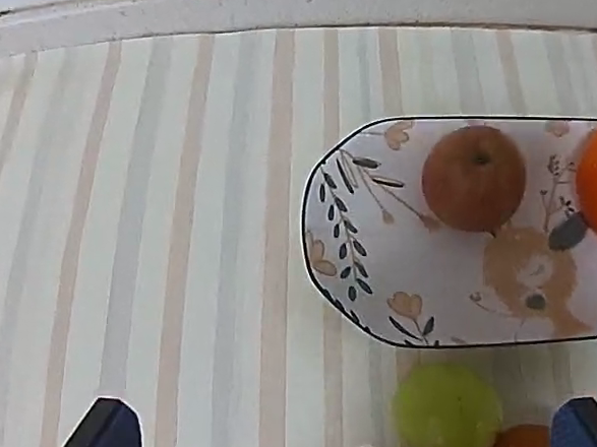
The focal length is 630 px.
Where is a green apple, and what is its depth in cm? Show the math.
Location: (448, 412)
Opposite edges: (393, 413), (501, 413)
Span in the image = 501 - 393 = 108 px
Actual span ≈ 5.7 cm
Depth = focal length × actual span / span in the image = 630 × 5.7 / 108 = 33.2 cm
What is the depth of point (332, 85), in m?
0.460
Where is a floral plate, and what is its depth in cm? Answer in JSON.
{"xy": [408, 279], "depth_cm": 38.5}
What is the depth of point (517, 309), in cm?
37.3
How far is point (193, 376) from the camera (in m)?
0.368
